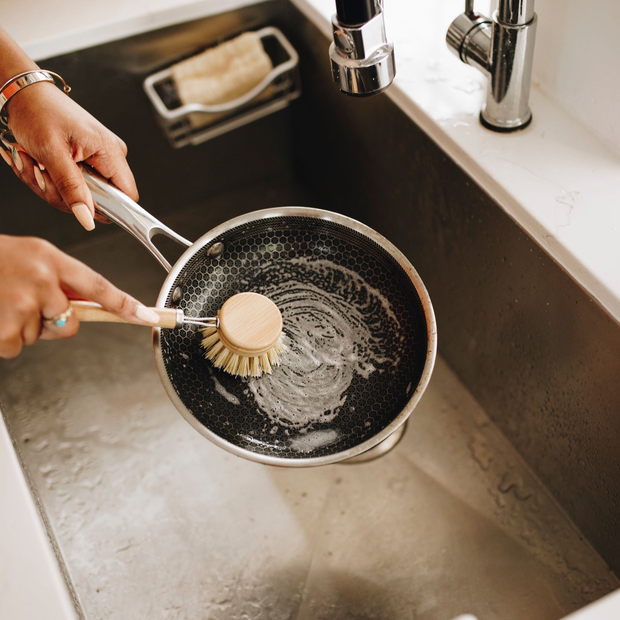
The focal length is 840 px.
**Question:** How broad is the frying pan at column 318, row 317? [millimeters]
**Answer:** 204 millimeters, roughly.

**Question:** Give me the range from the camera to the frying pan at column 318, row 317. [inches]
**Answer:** The camera is 26.8 inches from the frying pan at column 318, row 317.

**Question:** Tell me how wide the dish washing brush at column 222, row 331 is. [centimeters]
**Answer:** Just about 4.9 centimeters.

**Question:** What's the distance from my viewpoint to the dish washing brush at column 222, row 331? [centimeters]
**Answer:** I'd estimate 62.0 centimeters.

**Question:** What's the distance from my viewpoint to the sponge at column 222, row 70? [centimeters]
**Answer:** Somewhere near 87.7 centimeters.

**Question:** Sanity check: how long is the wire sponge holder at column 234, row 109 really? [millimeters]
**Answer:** Around 158 millimeters, longest side.

